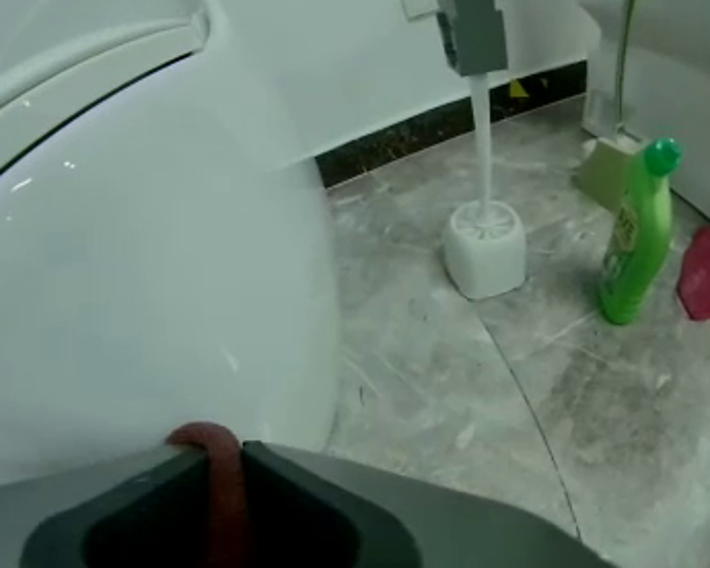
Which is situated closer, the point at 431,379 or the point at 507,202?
the point at 431,379

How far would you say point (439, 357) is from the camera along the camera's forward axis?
43.1cm

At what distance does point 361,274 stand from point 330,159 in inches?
13.75

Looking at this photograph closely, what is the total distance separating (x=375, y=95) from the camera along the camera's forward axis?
2.277 feet

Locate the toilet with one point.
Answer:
(93,282)

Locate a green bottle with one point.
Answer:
(632, 237)

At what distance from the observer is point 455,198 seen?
2.121 ft

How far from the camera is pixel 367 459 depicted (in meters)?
0.355

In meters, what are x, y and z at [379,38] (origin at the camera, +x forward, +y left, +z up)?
(0.613, -0.092, 0.533)

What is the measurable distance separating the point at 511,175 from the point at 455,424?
0.521 m

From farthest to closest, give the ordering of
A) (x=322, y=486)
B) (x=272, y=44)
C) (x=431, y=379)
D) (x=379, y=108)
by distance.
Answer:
(x=379, y=108)
(x=272, y=44)
(x=431, y=379)
(x=322, y=486)

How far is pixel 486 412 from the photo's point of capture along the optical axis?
0.369m

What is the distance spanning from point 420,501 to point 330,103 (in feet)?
2.515

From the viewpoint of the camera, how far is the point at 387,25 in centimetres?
59.9

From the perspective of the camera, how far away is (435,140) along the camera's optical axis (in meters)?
0.801

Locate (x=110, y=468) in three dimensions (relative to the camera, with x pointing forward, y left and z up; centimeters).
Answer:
(5.9, 6.3, -5.3)

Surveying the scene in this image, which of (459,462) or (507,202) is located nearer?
(459,462)

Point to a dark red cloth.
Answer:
(219, 560)

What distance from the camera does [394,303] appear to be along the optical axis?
509 millimetres

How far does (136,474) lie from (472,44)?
39.4 centimetres
